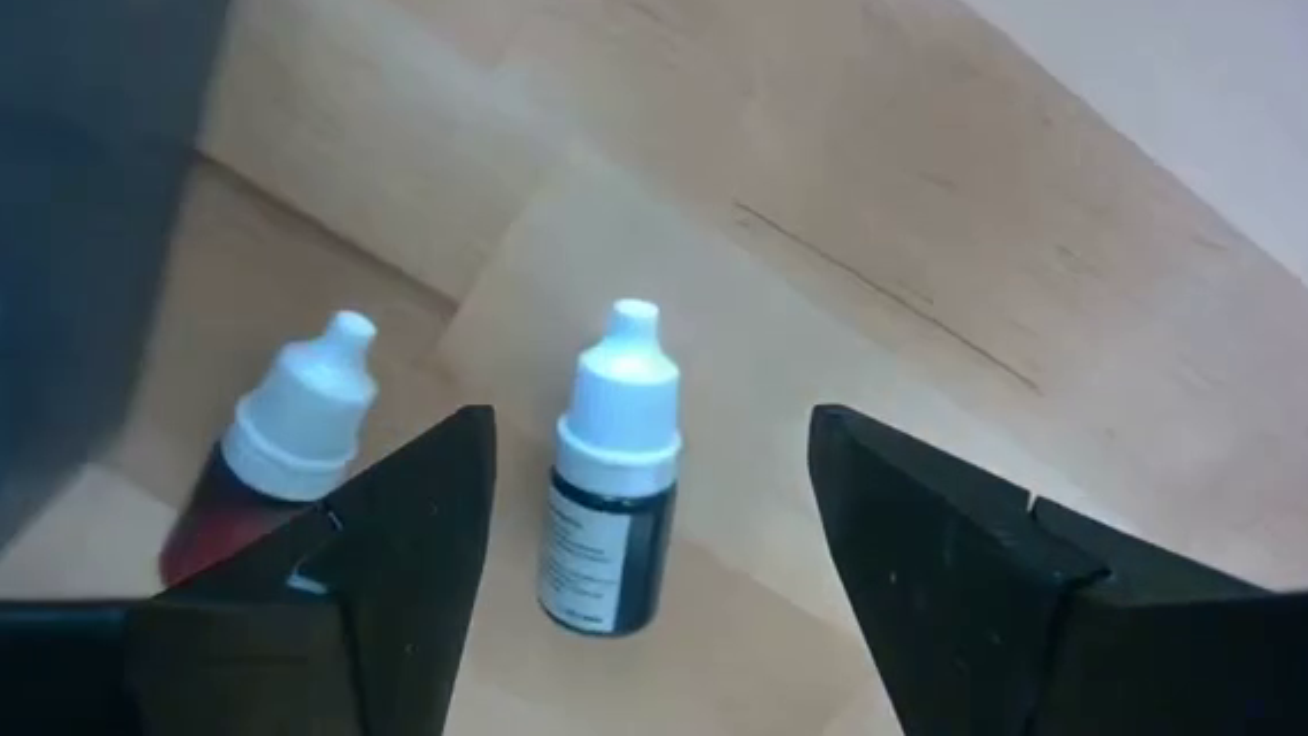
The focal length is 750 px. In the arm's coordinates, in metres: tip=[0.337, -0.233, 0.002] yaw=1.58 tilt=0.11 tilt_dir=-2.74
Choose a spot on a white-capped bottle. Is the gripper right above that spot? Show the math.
White-capped bottle: pixel (614, 472)
Spot straight below the gripper: (670, 443)
Error right in the image ≈ -0.008 m
Error up in the image ≈ -0.004 m
Image right, in the arm's axes = (cos(yaw), sin(yaw)) = (cos(1.58), sin(1.58)) = (-0.009, 1.000)
Image up, in the arm's axes = (-sin(yaw), cos(yaw)) = (-1.000, -0.009)
Move = error right · image right + error up · image up = -0.008 · (-0.009, 1.000) + (-0.004) · (-1.000, -0.009) = (0.004, -0.008) m
New position = tip + move = (0.337, -0.233) + (0.004, -0.008) = (0.341, -0.241) m
Length of the move = √(0.004² + (-0.008)²) = 0.009 m
Lined up (within 0.02 m)? 0.009 < 0.02, so yes
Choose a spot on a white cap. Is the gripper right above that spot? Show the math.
White cap: pixel (288, 445)
Spot straight below the gripper: (670, 443)
Error right in the image ≈ -0.057 m
Error up in the image ≈ 0.000 m
Image right, in the arm's axes = (cos(yaw), sin(yaw)) = (cos(1.58), sin(1.58)) = (-0.009, 1.000)
Image up, in the arm's axes = (-sin(yaw), cos(yaw)) = (-1.000, -0.009)
Move = error right · image right + error up · image up = -0.057 · (-0.009, 1.000) + 0.000 · (-1.000, -0.009) = (0.001, -0.057) m
New position = tip + move = (0.337, -0.233) + (0.001, -0.057) = (0.338, -0.290) m
Length of the move = √(0.001² + (-0.057)²) = 0.057 m
Lined up (within 0.02 m)? 0.057 ≥ 0.02, so no
